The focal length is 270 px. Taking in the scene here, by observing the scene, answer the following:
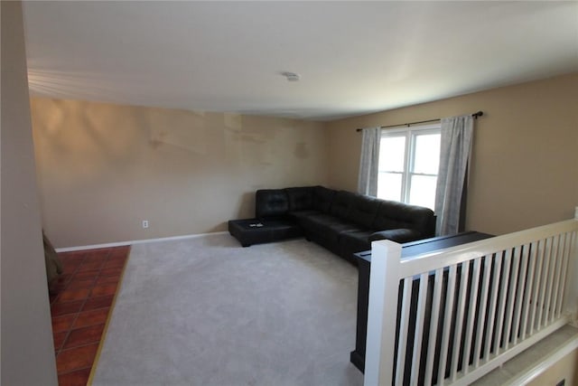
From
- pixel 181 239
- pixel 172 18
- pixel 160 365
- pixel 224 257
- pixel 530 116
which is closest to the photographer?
pixel 172 18

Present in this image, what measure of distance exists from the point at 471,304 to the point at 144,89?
12.2 feet

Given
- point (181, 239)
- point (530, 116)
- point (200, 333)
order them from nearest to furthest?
point (200, 333) → point (530, 116) → point (181, 239)

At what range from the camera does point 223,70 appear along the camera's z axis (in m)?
2.42

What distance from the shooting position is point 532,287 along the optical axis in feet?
6.46

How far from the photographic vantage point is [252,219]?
5.01m

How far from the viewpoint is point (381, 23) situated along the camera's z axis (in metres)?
1.56

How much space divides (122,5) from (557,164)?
3.62 metres

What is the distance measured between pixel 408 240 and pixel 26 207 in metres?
3.32

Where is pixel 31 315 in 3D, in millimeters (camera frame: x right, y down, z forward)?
(-711, 336, 732)

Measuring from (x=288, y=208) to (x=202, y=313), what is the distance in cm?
294

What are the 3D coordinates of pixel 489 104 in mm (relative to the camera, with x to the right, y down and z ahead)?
(2255, -993, 2979)

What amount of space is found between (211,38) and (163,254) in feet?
10.6

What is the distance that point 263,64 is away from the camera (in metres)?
2.25

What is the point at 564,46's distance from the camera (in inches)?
72.9

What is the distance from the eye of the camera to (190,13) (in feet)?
4.81

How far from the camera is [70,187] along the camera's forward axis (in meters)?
3.94

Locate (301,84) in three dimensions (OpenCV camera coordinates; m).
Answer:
(0.13, -1.16, 2.85)

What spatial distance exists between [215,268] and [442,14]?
3.37 meters

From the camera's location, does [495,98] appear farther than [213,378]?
Yes

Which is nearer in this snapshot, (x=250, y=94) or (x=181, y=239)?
(x=250, y=94)

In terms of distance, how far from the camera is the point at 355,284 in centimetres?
309
